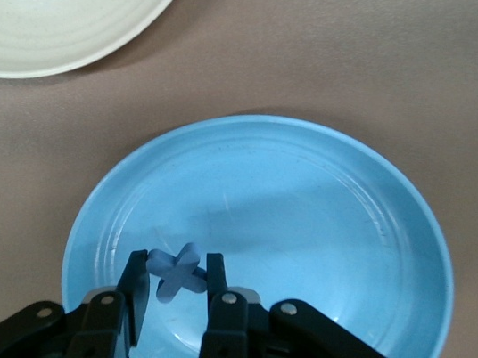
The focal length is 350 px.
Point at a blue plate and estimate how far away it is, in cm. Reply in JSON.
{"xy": [315, 220], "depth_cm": 18.9}
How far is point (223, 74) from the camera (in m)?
0.181
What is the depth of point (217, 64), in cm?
18.0
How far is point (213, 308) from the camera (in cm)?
11.1
